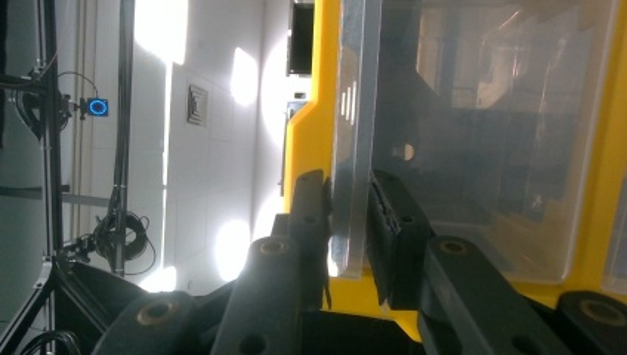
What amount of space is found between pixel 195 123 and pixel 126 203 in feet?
5.804

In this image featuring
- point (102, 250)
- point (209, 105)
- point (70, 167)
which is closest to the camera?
point (102, 250)

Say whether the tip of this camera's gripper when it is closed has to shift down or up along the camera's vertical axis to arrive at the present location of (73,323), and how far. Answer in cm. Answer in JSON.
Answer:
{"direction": "down", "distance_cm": 53.5}

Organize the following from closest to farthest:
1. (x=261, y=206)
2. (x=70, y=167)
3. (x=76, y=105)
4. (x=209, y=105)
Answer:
(x=76, y=105)
(x=70, y=167)
(x=209, y=105)
(x=261, y=206)

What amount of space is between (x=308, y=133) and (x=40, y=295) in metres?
1.511

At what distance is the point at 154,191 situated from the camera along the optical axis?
266.8 cm

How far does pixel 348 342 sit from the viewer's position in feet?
3.046

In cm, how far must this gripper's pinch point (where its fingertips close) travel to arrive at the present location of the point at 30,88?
139.2

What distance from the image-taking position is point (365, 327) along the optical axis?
0.932 meters

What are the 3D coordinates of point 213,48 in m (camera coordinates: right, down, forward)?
(-1.060, -1.375, 3.387)

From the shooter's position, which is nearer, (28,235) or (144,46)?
(28,235)

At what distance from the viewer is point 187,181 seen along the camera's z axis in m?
3.084

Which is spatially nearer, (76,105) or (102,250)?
(76,105)

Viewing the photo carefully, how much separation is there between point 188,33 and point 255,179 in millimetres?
1987

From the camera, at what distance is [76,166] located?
1.957 m

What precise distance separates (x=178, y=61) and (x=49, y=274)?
2226mm

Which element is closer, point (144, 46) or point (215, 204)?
point (144, 46)

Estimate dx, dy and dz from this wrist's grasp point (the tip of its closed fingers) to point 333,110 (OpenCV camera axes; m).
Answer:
(-0.004, -0.027, -0.022)

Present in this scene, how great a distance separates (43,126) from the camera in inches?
43.85

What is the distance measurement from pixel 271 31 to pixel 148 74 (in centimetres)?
217.3

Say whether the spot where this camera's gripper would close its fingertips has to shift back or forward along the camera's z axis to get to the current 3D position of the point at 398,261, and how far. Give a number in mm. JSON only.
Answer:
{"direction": "back", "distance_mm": 37}

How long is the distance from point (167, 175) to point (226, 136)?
1042 millimetres

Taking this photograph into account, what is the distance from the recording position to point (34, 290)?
1145mm

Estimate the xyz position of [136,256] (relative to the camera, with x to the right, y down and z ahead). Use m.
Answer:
(-0.930, 0.414, 1.677)

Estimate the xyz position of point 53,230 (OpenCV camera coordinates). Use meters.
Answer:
(-0.959, 0.193, 1.175)

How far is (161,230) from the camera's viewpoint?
2777mm

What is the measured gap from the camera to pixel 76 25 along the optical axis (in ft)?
6.100
